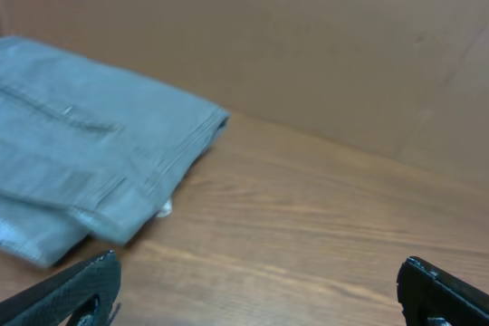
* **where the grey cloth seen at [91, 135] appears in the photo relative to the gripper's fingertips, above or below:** above
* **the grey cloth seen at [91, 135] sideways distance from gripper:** left 17 centimeters
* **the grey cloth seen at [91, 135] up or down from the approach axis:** down
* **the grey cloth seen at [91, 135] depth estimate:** 28 centimeters
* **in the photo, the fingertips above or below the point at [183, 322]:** above
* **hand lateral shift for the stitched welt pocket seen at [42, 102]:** left 22 centimeters
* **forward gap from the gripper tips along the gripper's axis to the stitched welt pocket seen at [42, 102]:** 22 centimeters
